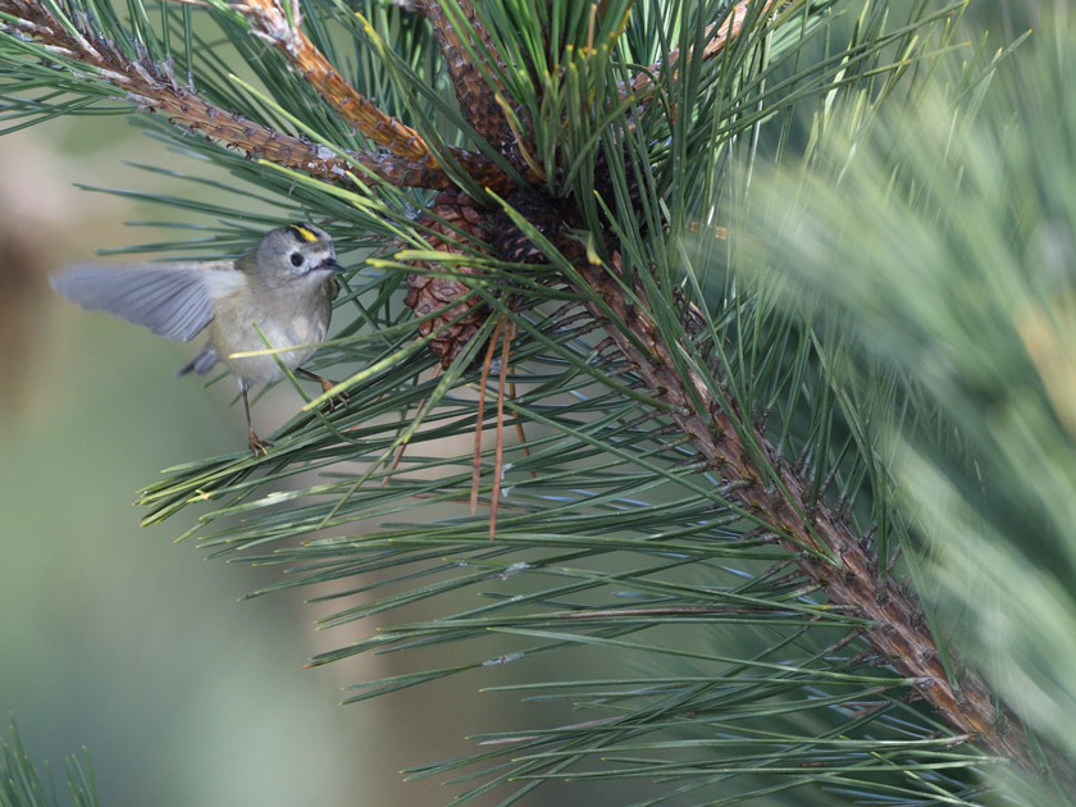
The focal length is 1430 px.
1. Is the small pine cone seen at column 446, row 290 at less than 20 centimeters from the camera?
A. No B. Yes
A. No
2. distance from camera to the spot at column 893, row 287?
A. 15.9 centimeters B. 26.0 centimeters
B. 26.0 centimeters
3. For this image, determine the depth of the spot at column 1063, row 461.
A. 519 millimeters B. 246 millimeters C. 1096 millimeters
B. 246 millimeters
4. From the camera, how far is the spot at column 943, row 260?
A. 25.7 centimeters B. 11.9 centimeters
A. 25.7 centimeters
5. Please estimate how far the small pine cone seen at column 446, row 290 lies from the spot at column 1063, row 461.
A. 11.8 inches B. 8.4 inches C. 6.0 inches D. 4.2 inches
B. 8.4 inches
